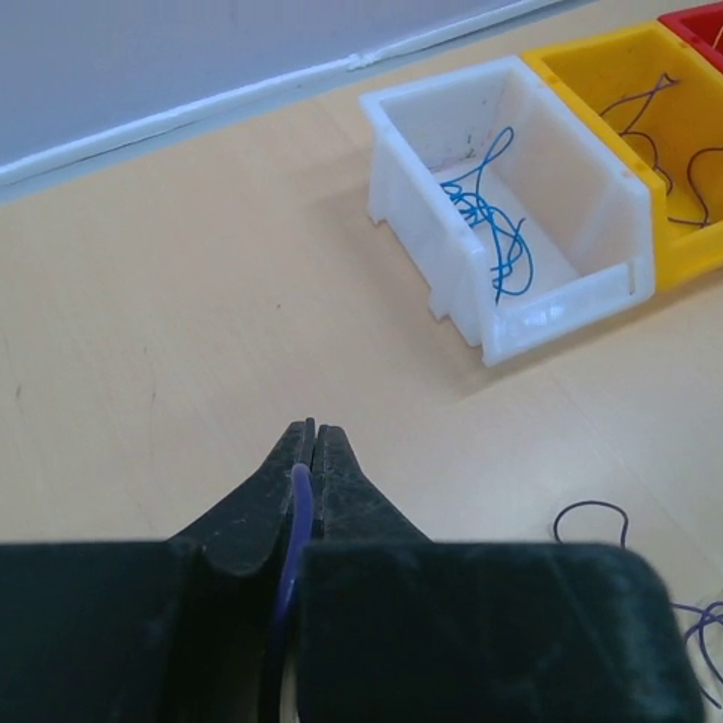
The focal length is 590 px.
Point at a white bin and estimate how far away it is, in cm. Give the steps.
Pixel: (588, 234)
Opposite edges: (401, 242), (611, 153)
Apparent size = sqrt((611 - 401)^2 + (242 - 153)^2) = 228 px
Actual size ≈ 13.5 cm
Distance from the camera = focal length * actual size / apparent size = 590 * 13.5 / 228 = 34.9 cm
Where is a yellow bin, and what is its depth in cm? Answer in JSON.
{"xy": [716, 157], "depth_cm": 40.6}
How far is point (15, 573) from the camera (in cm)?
3.3
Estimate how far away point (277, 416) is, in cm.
34.3
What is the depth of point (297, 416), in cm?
34.4
